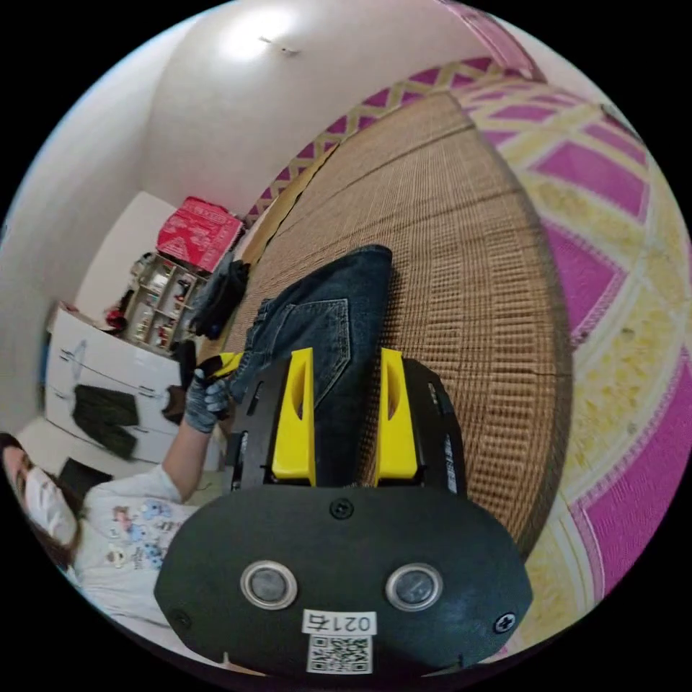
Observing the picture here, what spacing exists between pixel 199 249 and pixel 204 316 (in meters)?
2.161

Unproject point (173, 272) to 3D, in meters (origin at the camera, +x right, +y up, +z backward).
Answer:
(-2.399, 1.066, -2.047)

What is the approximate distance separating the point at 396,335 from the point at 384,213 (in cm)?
25.3

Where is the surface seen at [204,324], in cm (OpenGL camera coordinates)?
(-64.3, 11.5, -77.3)

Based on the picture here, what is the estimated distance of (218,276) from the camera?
27.70 inches

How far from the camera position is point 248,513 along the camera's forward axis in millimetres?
40

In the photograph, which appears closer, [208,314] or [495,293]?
[495,293]

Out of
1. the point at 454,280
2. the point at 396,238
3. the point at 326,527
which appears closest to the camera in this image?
the point at 326,527

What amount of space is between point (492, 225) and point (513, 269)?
0.069 metres

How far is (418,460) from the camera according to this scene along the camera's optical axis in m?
0.062

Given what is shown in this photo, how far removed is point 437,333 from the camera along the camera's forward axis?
180mm

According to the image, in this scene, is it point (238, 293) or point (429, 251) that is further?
point (238, 293)

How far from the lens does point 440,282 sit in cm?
19.4

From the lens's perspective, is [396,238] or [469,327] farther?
[396,238]

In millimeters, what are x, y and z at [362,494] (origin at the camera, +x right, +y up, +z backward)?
(4, -39, -47)

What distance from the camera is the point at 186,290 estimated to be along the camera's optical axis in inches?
87.53

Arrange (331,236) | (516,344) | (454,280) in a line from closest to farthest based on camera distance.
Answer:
(516,344) → (454,280) → (331,236)

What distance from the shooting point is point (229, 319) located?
814 mm

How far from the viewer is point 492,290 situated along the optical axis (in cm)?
15.2

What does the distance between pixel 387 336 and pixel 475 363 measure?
0.098 meters

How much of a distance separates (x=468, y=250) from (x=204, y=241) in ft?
9.990

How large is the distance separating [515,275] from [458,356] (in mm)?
95

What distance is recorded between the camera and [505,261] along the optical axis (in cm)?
14.8
